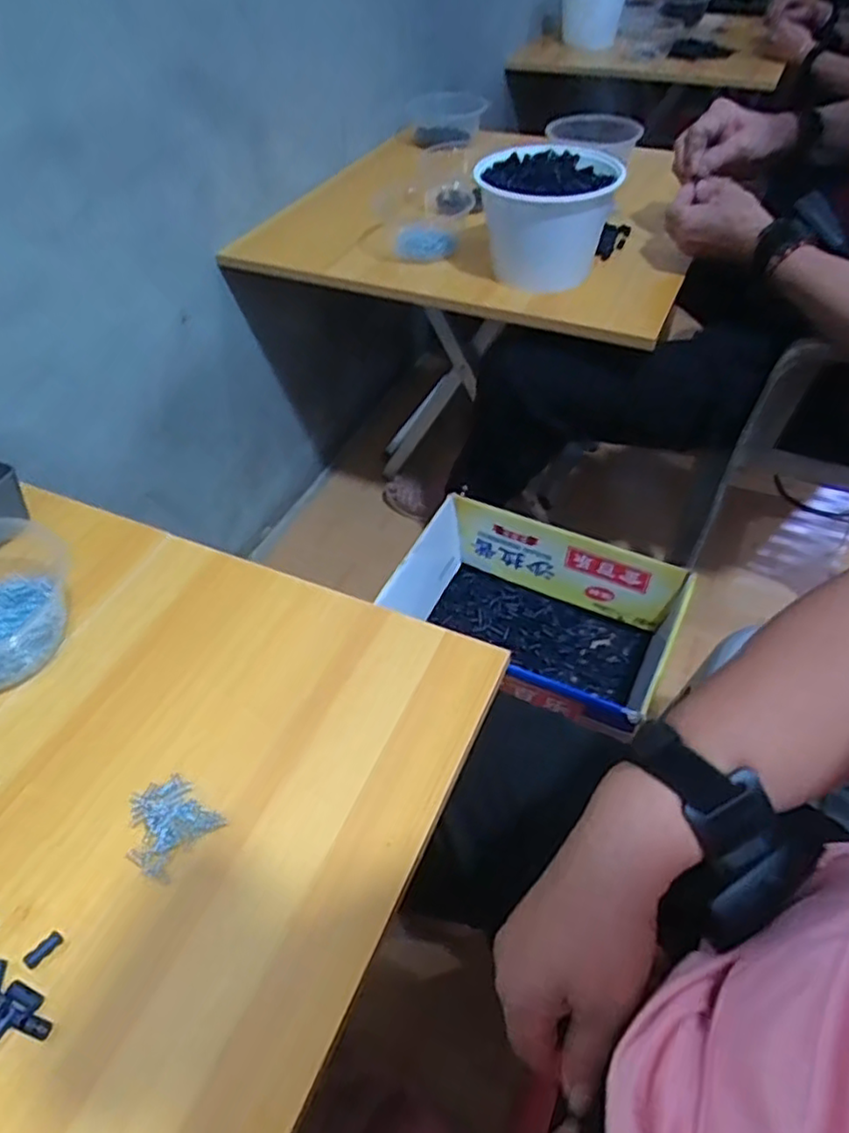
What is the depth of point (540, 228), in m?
0.75
